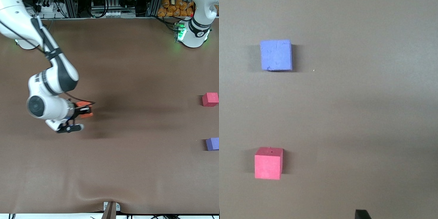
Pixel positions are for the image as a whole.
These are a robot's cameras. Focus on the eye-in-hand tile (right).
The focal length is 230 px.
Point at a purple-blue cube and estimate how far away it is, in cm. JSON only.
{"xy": [276, 54], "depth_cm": 47.6}
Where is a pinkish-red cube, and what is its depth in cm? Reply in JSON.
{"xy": [268, 163], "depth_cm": 53.6}
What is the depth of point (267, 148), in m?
0.58
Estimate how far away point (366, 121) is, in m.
0.56
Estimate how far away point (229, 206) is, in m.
0.63
